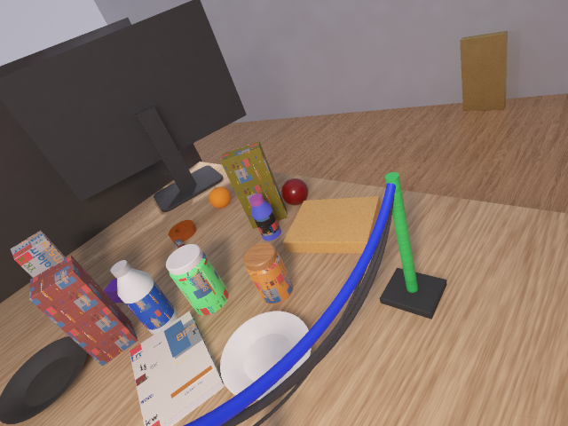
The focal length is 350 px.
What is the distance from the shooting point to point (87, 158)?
3.238ft

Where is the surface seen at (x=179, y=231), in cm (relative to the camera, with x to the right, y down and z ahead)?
(-28.1, 4.9, 94.7)

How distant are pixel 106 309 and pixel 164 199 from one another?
0.564m

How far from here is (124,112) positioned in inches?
39.03

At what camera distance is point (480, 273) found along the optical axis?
54.6 centimetres

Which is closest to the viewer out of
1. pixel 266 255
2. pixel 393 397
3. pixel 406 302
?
pixel 393 397

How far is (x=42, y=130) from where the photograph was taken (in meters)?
0.913

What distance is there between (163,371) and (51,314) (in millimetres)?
204

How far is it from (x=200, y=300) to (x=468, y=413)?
0.438 m

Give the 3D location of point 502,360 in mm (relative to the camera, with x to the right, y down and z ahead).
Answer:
(272, 184, 437)

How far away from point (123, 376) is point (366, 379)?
42.1 centimetres

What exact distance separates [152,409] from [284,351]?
8.43 inches

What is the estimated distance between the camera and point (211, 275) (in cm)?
63.8

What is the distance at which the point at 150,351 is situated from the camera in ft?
2.040

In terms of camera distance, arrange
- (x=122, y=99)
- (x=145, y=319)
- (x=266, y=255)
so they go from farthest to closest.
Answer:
(x=122, y=99) > (x=145, y=319) > (x=266, y=255)

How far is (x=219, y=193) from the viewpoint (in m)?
0.948

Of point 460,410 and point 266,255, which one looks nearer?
point 460,410

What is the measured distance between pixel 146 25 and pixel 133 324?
0.768 metres

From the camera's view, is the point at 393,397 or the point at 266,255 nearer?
the point at 393,397

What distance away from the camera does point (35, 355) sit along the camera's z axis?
708 millimetres

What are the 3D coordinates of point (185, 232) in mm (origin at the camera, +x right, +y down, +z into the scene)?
(-256, 49, 907)

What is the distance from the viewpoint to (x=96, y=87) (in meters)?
0.937

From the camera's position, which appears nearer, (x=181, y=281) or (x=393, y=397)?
(x=393, y=397)
